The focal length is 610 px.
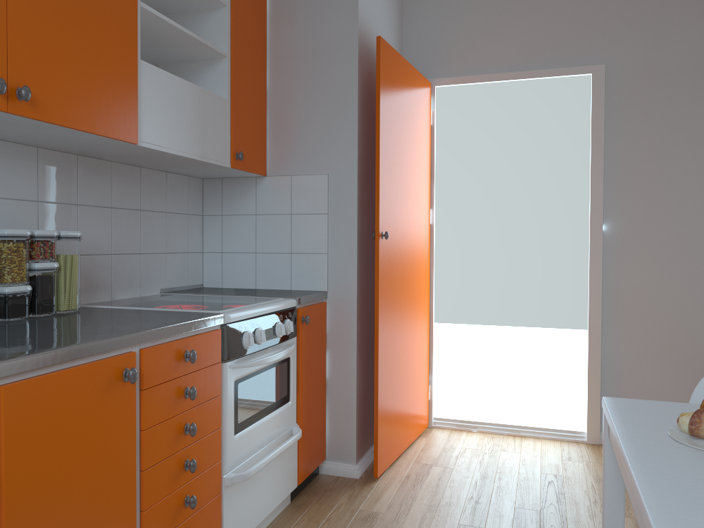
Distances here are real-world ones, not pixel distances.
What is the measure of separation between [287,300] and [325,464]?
924 millimetres

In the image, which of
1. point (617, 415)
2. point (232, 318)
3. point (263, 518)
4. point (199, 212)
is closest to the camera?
point (617, 415)

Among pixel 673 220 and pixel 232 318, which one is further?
pixel 673 220

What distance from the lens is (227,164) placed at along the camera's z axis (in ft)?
8.57

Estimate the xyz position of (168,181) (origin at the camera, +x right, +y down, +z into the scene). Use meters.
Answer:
(-0.76, -0.35, 2.80)

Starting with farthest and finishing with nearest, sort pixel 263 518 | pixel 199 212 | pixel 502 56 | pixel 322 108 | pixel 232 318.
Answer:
pixel 502 56
pixel 199 212
pixel 322 108
pixel 263 518
pixel 232 318

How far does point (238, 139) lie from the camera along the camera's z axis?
2677 mm

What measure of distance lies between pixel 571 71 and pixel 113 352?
289 centimetres

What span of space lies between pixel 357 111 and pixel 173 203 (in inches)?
37.6

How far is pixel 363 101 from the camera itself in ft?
9.47

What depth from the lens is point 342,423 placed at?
2.86m

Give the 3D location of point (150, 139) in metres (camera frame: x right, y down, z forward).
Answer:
(-0.63, -0.41, 2.10)

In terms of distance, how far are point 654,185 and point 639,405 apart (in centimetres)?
241

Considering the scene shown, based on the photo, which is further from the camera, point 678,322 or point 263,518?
point 678,322

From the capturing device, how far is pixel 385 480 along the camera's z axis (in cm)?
279

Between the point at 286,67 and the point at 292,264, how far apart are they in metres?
0.94

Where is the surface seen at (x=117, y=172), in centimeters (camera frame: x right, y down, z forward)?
(-87, -34, 246)

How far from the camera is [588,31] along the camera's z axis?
3.32 meters

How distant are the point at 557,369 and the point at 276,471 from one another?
9.31m

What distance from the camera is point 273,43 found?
2935 millimetres

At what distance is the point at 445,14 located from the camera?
3.57 m

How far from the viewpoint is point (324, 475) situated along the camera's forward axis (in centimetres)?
286

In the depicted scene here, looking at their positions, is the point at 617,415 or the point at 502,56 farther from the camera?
the point at 502,56
